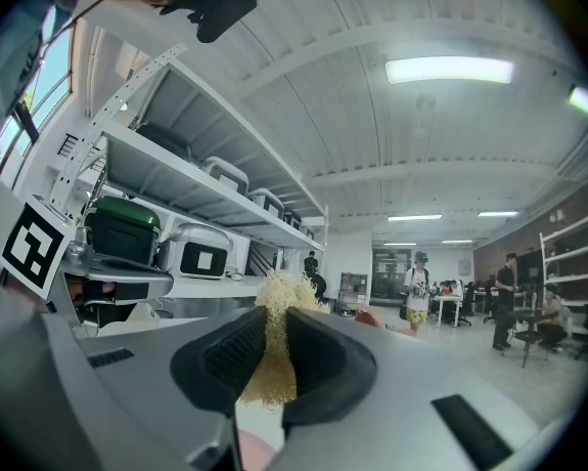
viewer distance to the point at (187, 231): 0.60 metres.
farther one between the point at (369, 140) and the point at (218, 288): The point at (369, 140).
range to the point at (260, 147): 0.86 metres.
